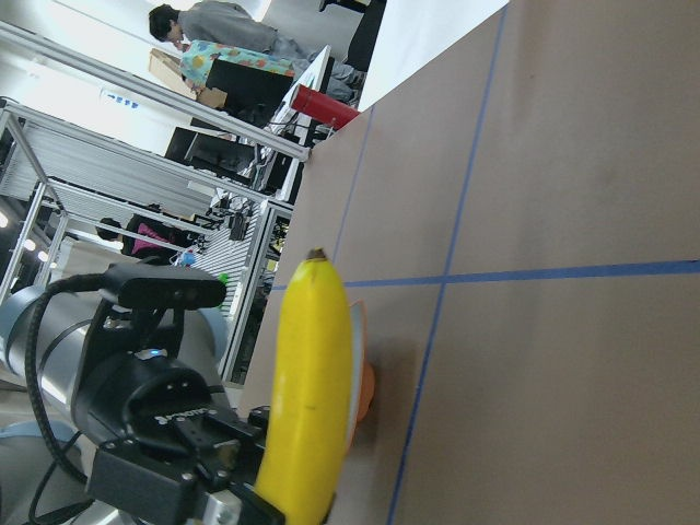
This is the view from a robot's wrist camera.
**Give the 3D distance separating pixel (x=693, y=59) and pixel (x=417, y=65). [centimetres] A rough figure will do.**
They're about 83 centimetres apart.

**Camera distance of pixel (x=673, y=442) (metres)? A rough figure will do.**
I'd estimate 0.34 metres.

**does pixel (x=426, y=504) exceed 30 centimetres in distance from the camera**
Yes

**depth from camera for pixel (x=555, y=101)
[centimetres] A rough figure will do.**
Maybe 55 centimetres.

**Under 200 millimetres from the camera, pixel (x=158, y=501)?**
No

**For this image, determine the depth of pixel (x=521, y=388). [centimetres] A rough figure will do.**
Estimated at 48 centimetres.

